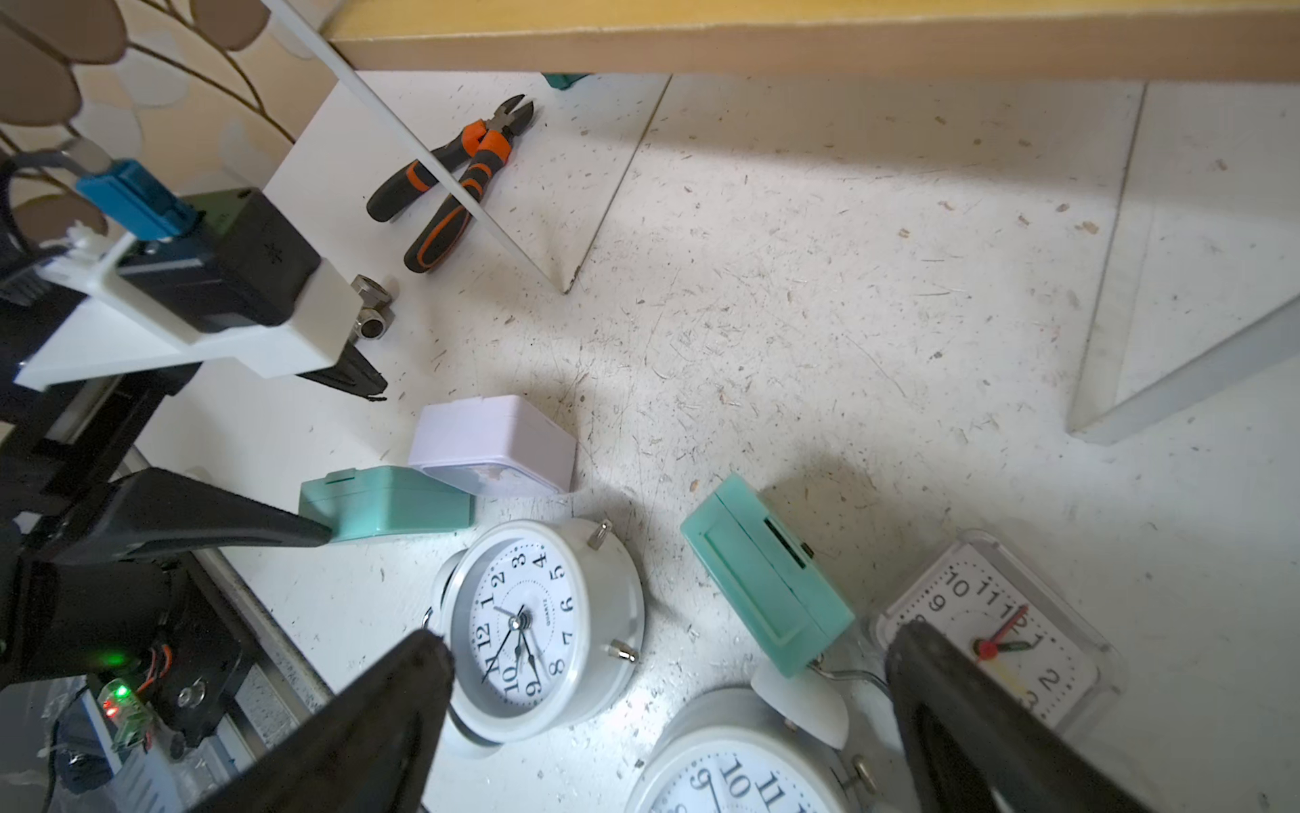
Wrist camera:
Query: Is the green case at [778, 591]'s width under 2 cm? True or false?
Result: false
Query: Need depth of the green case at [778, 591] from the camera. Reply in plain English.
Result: The green case at [778, 591] lies at roughly 16.0 cm from the camera.
